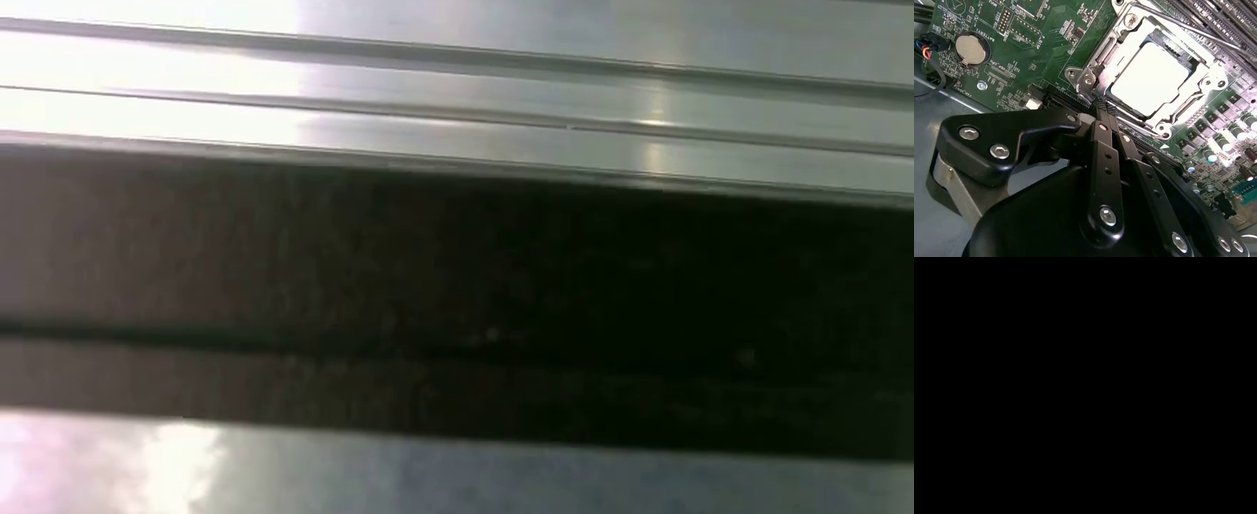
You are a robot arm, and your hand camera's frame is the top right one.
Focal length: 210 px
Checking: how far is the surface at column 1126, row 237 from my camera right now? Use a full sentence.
The surface at column 1126, row 237 lies at roughly 66mm from the camera.

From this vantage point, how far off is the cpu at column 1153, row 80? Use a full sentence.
The camera sees the cpu at column 1153, row 80 at a depth of 146mm.

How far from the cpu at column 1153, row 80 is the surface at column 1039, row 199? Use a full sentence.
The vector from the surface at column 1039, row 199 to the cpu at column 1153, row 80 has a length of 115mm.

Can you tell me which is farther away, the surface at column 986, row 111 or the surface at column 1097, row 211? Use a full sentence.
When the surface at column 986, row 111 and the surface at column 1097, row 211 are compared by camera distance, the farther is the surface at column 986, row 111.

